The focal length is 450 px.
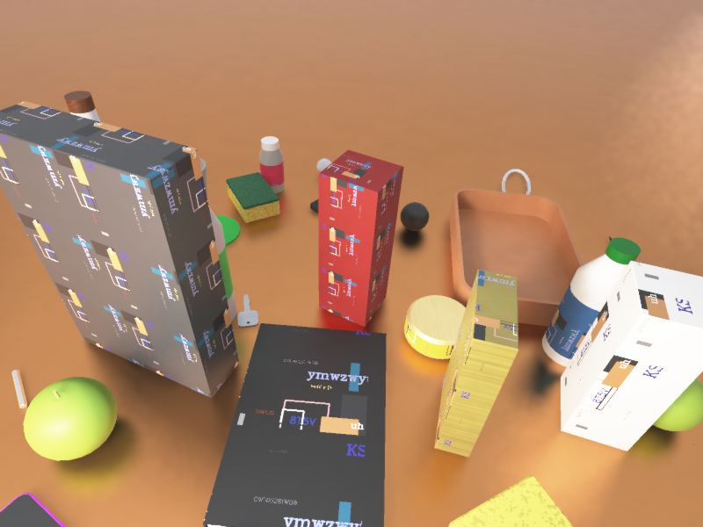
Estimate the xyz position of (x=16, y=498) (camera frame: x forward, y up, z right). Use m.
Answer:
(0.419, -0.217, -0.309)

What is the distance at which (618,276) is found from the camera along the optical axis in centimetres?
48.3

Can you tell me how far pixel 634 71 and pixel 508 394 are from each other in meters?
1.409

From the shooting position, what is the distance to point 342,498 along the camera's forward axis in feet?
1.401

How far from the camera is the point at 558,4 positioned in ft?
7.109

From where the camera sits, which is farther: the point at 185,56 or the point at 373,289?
the point at 185,56

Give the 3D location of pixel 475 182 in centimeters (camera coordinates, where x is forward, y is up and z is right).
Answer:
(89.8, 16.1, 24.6)

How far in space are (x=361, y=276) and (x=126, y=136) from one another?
290mm

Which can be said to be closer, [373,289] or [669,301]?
[669,301]

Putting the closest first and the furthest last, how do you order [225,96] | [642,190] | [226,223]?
[226,223]
[642,190]
[225,96]

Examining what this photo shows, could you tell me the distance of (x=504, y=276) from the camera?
0.420 m

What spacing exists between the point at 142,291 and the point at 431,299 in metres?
0.348

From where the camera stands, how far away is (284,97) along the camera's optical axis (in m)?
1.175

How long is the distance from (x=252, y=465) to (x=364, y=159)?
34.4 centimetres

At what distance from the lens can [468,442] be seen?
45.8 cm

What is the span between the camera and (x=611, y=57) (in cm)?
156.7

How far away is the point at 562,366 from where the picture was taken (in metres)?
0.570
